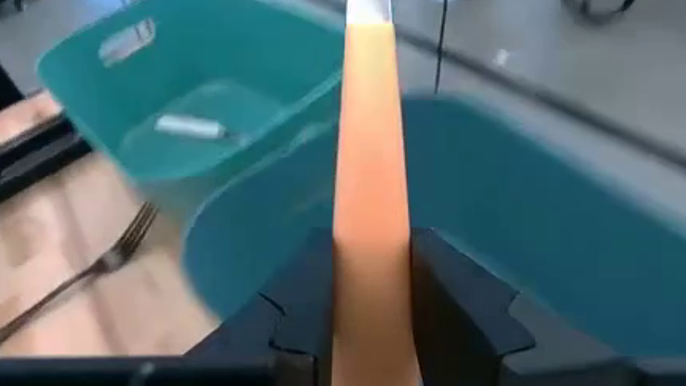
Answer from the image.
Query: At what distance from the camera does the spot at <27, 253> appear (inches)? Round it. Digits only.
Result: 18
Query: So how far away from us is the orange handle at <366, 110> in this picture (inches)? Round it. Digits only.
Result: 4
Query: Is the spot at <234, 64> less than 11 in away from where the picture was taken? Yes or no?
Result: No
Query: depth of the spot at <659, 351>
Measure in inches. Round it. Digits only.
Result: 10
